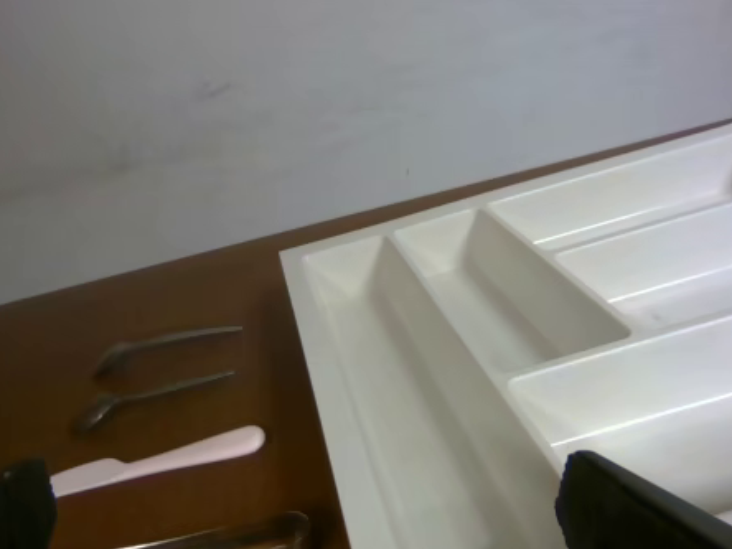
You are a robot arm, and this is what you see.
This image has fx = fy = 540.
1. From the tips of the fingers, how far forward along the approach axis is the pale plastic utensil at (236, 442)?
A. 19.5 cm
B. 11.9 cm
A. 19.5 cm
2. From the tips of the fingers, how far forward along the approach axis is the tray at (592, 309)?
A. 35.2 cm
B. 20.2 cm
B. 20.2 cm
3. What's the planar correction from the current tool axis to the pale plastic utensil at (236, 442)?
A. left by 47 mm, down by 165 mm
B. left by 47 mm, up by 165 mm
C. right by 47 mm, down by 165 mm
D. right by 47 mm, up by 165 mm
A. left by 47 mm, down by 165 mm
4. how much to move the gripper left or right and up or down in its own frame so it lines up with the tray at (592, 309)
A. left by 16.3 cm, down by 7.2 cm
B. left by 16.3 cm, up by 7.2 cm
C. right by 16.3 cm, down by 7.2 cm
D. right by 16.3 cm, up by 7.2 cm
C. right by 16.3 cm, down by 7.2 cm
